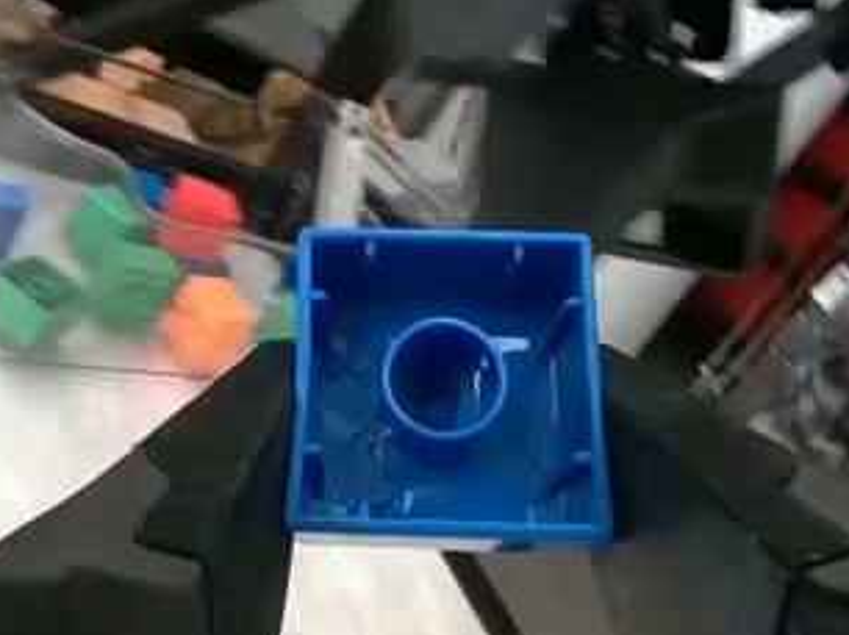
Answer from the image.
If I want a cropped picture showing the small blue block seen at (450, 447) without the small green cube seen at (137, 275), should I cut from the right or left side?
a: right
b: left
b
If the gripper traveled in a straight line from the camera to each object, which trip would be shorter, the small blue block seen at (450, 447) or the small green cube seen at (137, 275)?
a: the small blue block
b: the small green cube
a
A lid slides in horizontally and hides the small green cube seen at (137, 275) only after hiding the small blue block seen at (450, 447). From which side of the image does it enter: left or right?
a: left
b: right
b
If a portrait-mode effect kept the foreground crisp and blurred the background, which of the small blue block seen at (450, 447) or the green block seen at (31, 295) would end up blurrier?
a: the green block
b: the small blue block
a
